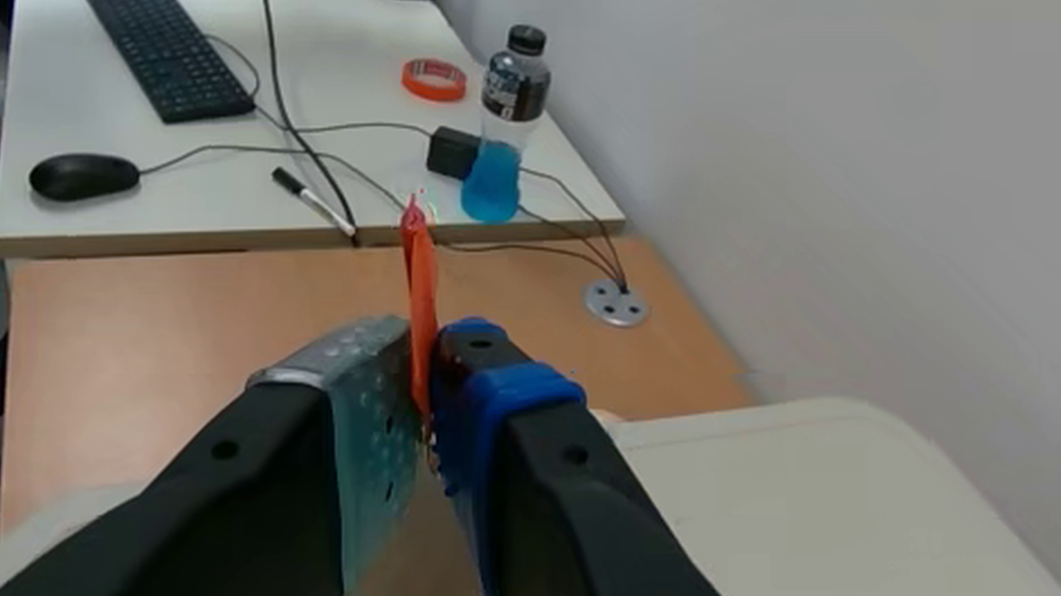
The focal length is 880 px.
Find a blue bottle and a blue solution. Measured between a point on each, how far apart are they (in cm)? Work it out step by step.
Blue bottle: pixel (515, 84), depth: about 89.6 cm
Blue solution: pixel (491, 185), depth: about 99.2 cm
Gap across the image: about 9.2 cm
Depth gap = 99.2 - 89.6 = 9.6 cm
Total distance = sqrt(gap across the image^2 + depth gap^2) = sqrt(9.2^2 + 9.6^2) = 13.3 cm
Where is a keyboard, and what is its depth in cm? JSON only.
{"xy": [171, 57], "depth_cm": 108.9}
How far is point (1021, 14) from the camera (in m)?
0.62
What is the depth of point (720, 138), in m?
0.92
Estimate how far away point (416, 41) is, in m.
1.31
